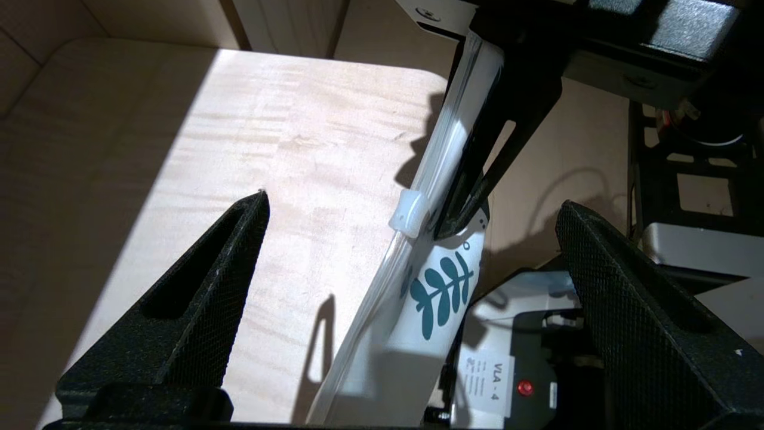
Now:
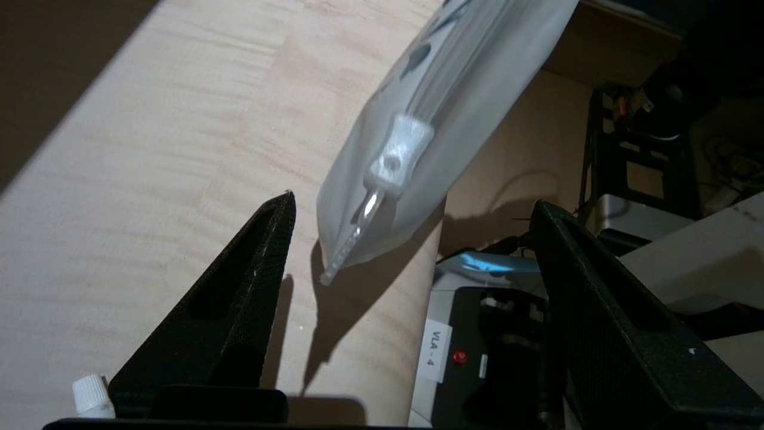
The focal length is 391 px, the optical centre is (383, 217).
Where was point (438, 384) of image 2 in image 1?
[505, 419]
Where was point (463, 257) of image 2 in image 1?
[519, 279]
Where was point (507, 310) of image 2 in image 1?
[577, 327]
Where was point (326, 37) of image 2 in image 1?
[300, 177]
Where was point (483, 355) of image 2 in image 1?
[552, 383]
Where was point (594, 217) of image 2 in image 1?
[642, 246]
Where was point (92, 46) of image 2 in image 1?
[107, 238]
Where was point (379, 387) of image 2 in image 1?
out of view
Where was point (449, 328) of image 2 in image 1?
[511, 358]
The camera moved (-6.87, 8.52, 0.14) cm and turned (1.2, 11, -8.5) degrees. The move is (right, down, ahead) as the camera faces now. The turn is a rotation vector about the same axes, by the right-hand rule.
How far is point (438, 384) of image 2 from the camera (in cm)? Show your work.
Same point in image 1: (505, 419)
Lens distortion: small
Without the rotation = (505, 419) rotated by (-1.2, -11, 8.5) degrees = (397, 433)
Parallax in y = 433 − 384 = 49 px
Pixels from centre = 433 − 217 = 216 px
Depth = (focal length × move down − pixels from centre × move ahead) ÷ parallax = (391 × 8.52 − 216 × 0.14) ÷ 49 = (3331.32 − 30.24) ÷ 49 = 3301.08 ÷ 49 = 67.4 cm
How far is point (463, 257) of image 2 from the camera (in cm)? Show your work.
Same point in image 1: (519, 279)
Lens distortion: small
Without the rotation = (519, 279) rotated by (-1.2, -11, 8.5) degrees = (429, 298)
Parallax in y = 298 − 257 = 41 px
Pixels from centre = 298 − 217 = 81 px
Depth = (focal length × move down − pixels from centre × move ahead) ÷ parallax = (391 × 8.52 − 81 × 0.14) ÷ 41 = (3331.32 − 11.34) ÷ 41 = 3319.98 ÷ 41 = 81.0 cm
